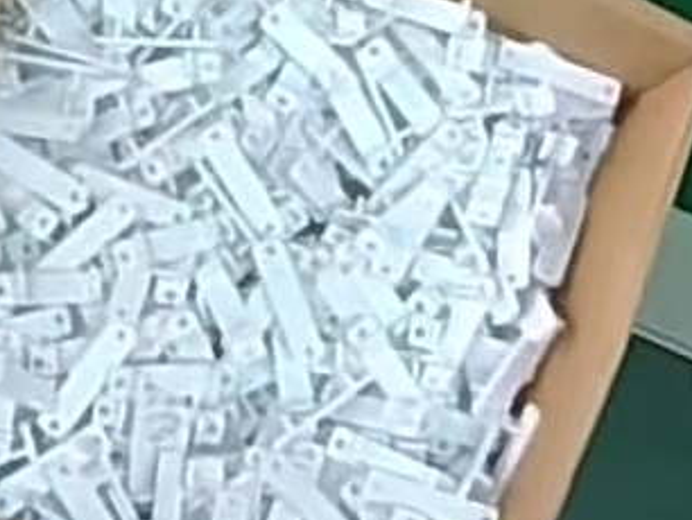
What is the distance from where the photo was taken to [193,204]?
452 millimetres

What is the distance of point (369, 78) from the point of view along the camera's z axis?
460 mm

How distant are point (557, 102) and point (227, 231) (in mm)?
103

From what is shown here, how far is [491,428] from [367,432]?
0.035 metres

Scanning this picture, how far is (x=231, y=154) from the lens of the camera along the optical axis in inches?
18.04

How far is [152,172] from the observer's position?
449mm

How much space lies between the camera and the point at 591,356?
430mm

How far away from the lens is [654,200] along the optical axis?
1.415 ft

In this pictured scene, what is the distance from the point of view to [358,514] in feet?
1.417

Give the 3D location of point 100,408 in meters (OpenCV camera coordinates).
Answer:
(-0.067, 0.041, 0.427)

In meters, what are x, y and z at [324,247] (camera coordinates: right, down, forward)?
(-0.006, -0.004, 0.455)

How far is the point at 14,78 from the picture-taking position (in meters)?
0.428

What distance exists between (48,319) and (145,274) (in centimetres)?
3.0

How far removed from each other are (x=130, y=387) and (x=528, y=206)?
0.416 feet

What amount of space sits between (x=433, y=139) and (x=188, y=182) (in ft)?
0.238

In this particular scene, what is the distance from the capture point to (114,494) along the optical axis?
0.419 m

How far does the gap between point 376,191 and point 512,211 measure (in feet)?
0.129

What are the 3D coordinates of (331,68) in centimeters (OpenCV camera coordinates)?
(-0.4, -5.6, 46.1)
